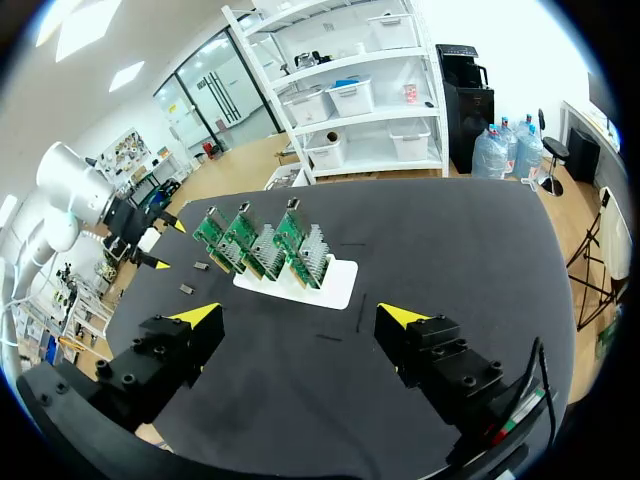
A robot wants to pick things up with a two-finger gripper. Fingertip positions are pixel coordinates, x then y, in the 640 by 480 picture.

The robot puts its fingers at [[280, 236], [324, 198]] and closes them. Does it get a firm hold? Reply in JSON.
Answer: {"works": false, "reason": "slips"}

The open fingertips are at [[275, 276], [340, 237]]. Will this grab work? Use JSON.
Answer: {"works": false, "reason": "misses"}

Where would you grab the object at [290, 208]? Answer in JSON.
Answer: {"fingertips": [[264, 252], [323, 216]]}

